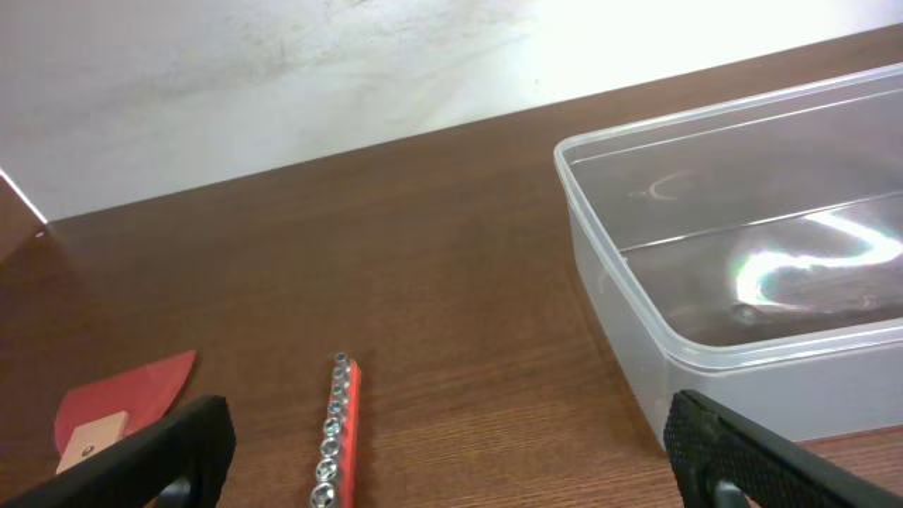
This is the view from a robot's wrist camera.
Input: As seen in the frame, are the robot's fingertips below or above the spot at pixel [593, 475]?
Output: above
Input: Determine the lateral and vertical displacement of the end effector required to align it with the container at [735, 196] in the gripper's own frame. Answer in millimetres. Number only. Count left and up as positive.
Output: -202, -33
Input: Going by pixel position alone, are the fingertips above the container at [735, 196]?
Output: no
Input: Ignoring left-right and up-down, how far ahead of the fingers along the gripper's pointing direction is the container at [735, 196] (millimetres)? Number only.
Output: 240
